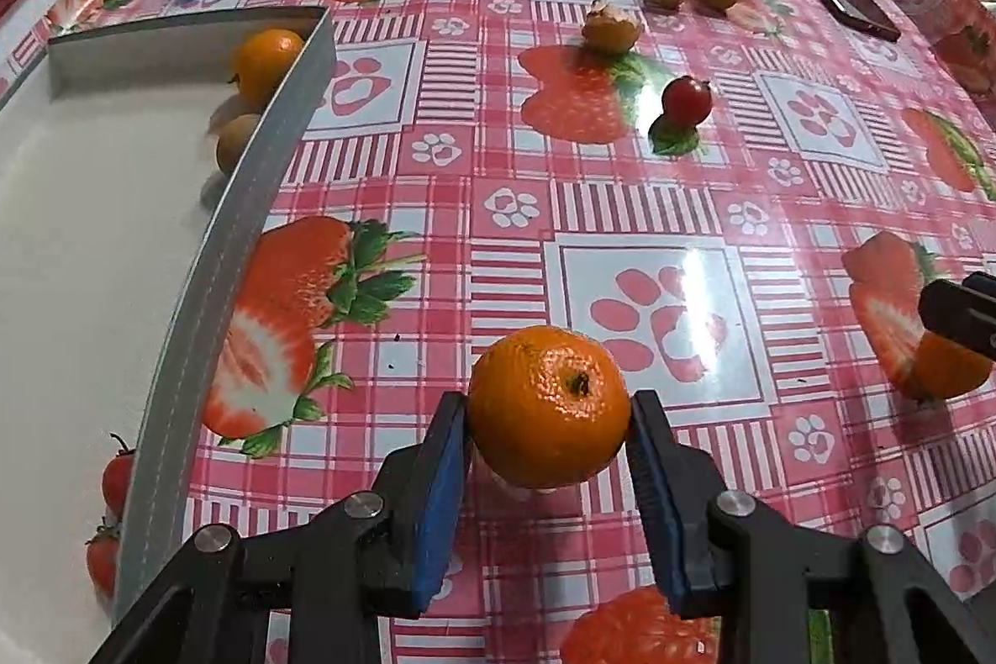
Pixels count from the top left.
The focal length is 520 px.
If pixels are streamed from the bottom row upward, does the large orange at column 548, row 403 arrive after the cherry tomato at column 687, row 99?
a. no
b. yes

a. no

If both were identical tools, which would look smaller to this wrist camera, the large orange at column 548, row 403 or the cherry tomato at column 687, row 99?
a. the cherry tomato
b. the large orange

a. the cherry tomato

Suppose a camera move to centre the white tray at column 118, row 99 is too small. Which side of centre will the white tray at column 118, row 99 still be on, right or left?
a. left
b. right

a. left

Which of the cherry tomato at column 687, row 99 or the large orange at column 548, row 403 leaves more empty space between itself and the top of the image?
a. the large orange
b. the cherry tomato

a. the large orange

